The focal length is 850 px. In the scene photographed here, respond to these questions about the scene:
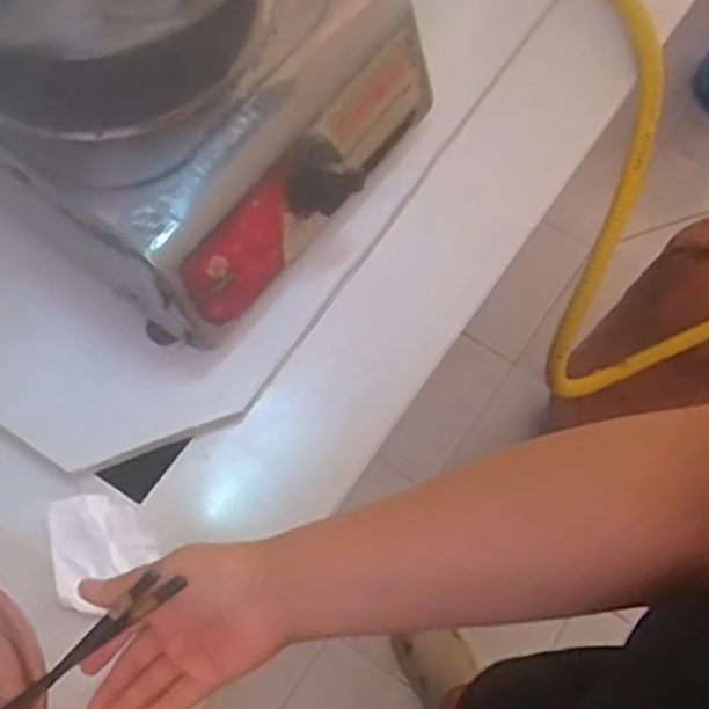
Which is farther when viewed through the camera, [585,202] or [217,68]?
[585,202]

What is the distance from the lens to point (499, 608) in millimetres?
420

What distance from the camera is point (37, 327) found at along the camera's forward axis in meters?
0.647

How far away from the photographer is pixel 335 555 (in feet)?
1.432

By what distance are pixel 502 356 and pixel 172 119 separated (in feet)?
3.835

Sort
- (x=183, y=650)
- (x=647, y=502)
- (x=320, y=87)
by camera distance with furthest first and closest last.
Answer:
(x=320, y=87), (x=183, y=650), (x=647, y=502)

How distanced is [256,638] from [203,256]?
0.262 meters

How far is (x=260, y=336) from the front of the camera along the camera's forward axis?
0.636 metres

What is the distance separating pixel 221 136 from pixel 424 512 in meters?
0.309

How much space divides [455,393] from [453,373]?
0.043m

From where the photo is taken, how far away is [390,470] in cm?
149.6

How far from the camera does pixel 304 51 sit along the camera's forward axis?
647 millimetres

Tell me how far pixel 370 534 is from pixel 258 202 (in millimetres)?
274

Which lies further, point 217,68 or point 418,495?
point 217,68

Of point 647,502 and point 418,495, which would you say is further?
point 418,495

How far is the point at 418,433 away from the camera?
175.4cm

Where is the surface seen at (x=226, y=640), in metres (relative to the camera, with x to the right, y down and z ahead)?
(-0.072, 0.162, 0.457)

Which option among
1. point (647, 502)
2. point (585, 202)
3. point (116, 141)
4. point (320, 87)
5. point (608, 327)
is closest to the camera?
point (647, 502)

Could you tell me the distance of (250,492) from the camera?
1.991ft

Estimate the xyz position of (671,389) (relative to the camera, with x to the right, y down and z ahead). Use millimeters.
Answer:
(383, 54, 1157)

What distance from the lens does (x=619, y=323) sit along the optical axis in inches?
50.51

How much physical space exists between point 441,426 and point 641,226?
60.0 centimetres

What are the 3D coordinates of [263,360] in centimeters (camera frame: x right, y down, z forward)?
(-7.0, 0.7, 63.8)
